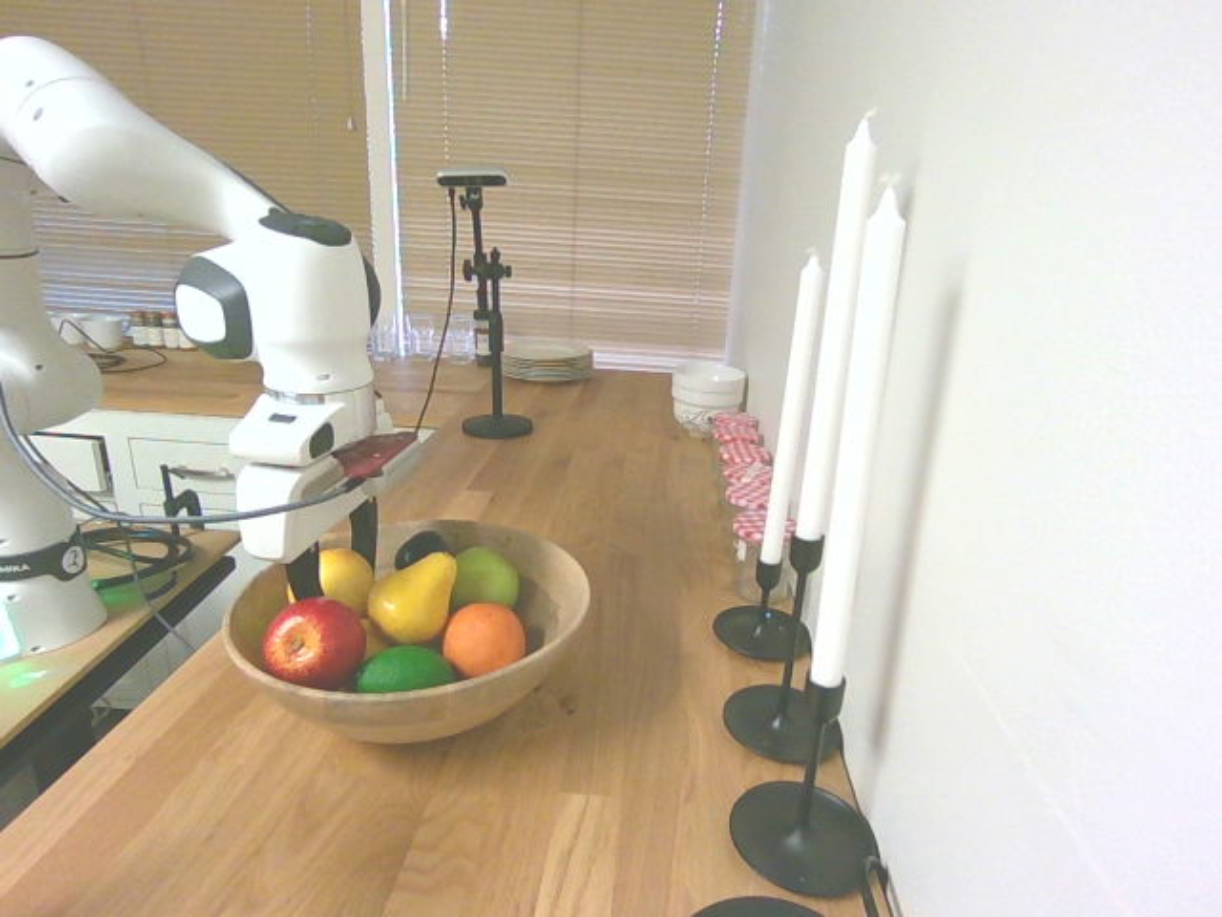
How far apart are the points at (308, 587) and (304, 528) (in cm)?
6.7
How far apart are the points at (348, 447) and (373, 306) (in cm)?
15.3
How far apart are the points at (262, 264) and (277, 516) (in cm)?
19.1
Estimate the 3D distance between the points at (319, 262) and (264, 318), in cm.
6.3
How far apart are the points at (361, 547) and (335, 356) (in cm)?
22.1
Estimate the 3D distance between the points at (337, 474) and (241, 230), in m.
0.28
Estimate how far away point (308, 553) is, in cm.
62.9
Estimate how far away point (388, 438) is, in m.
0.73
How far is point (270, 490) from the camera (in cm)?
56.7
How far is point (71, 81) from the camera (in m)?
0.67
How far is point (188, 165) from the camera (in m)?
0.70
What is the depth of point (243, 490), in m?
0.57
